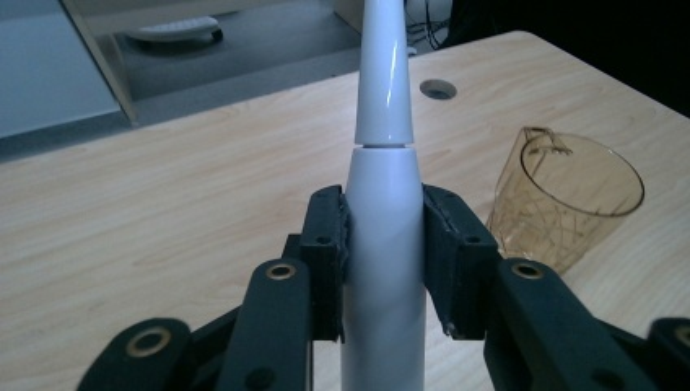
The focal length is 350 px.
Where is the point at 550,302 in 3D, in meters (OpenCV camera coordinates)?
(0.036, 0.018, 0.061)

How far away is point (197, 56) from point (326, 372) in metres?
1.671

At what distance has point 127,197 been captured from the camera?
1.110 feet

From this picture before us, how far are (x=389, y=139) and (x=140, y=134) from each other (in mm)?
393

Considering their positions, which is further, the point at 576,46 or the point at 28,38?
the point at 576,46

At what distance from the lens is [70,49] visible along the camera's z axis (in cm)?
105.0

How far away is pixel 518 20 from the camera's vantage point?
128.2 centimetres

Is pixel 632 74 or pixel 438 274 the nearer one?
pixel 438 274

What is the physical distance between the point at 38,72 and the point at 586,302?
4.682 feet

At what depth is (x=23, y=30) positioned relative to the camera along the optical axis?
0.970 metres

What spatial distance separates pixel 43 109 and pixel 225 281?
1260 mm

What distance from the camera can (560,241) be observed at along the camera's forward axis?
9.25 inches

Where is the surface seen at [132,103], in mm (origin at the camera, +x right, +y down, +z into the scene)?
(-822, -356, 1355)

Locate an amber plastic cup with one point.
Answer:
(565,202)

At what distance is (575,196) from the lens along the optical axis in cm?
27.6

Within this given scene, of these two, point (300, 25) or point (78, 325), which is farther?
point (300, 25)

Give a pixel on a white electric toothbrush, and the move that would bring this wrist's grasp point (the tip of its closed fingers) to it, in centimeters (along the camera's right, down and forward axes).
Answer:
(383, 202), offset (0.0, -0.6, -2.2)

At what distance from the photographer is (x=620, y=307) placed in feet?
0.912

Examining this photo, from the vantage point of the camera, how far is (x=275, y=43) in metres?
1.677
